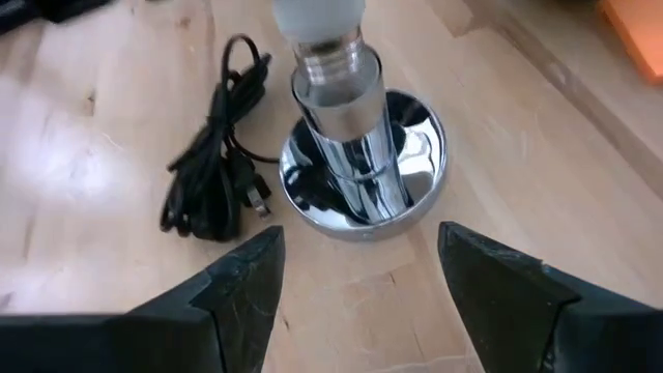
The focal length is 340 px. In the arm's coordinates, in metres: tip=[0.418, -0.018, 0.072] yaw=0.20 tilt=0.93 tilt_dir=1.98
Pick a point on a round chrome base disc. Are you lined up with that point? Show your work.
Round chrome base disc: pixel (420, 139)
Going straight down, the gripper lands at: (390, 298)
Gap right in the picture ≈ 0.026 m
Gap up in the picture ≈ 0.080 m
Picture right, in the arm's axes = (cos(yaw), sin(yaw)) = (cos(0.20), sin(0.20)) = (0.980, 0.199)
Picture up, in the arm's axes = (-sin(yaw), cos(yaw)) = (-0.199, 0.980)
Move = gap right · picture right + gap up · picture up = 0.026 · (0.980, 0.199) + 0.080 · (-0.199, 0.980) = (0.010, 0.084) m
Goal = tip + move = (0.418, -0.018) + (0.010, 0.084) = (0.428, 0.066) m
Length of the move = √(0.010² + 0.084²) = 0.085 m
Lined up (within 0.02 m)? 0.085 ≥ 0.02, so no
